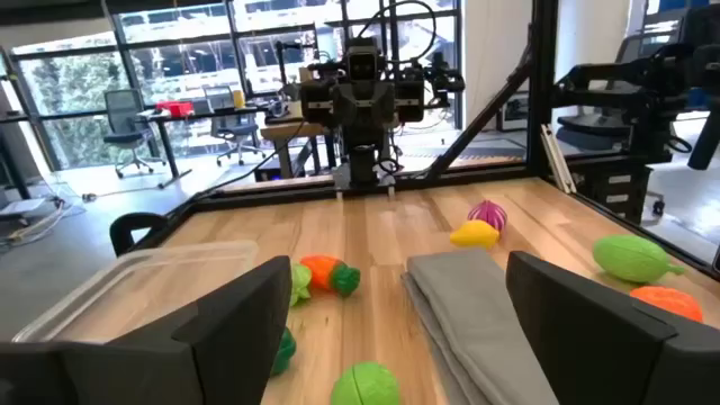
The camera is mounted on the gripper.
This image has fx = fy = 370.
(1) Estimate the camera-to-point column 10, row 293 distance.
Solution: 2.34 m
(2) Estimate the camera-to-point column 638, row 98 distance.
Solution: 0.64 m
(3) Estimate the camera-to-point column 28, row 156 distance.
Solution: 4.02 m
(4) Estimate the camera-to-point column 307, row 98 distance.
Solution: 0.57 m
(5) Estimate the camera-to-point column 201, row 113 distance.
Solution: 4.13 m
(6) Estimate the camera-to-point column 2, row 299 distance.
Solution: 2.26 m
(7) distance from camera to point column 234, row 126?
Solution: 4.40 m
